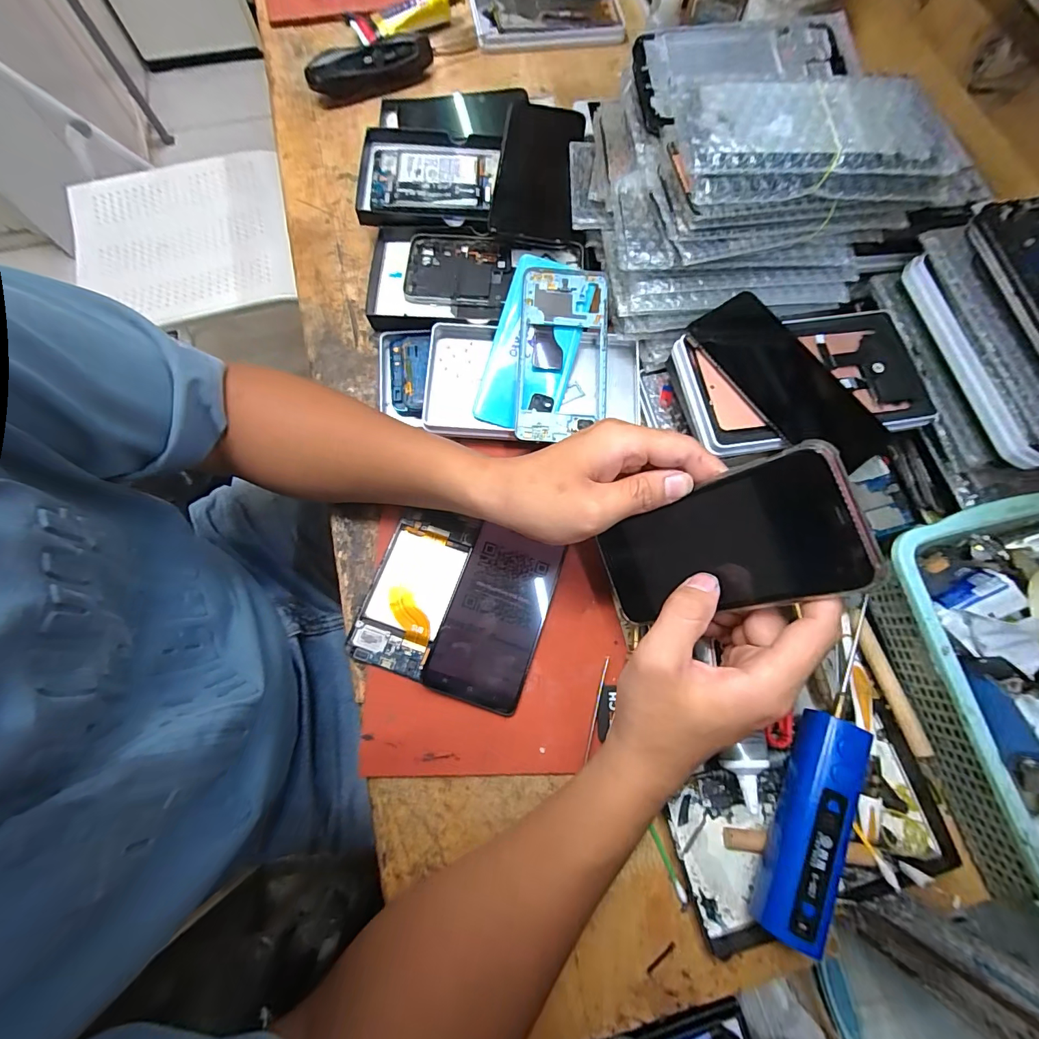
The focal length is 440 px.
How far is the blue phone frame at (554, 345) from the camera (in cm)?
37.2
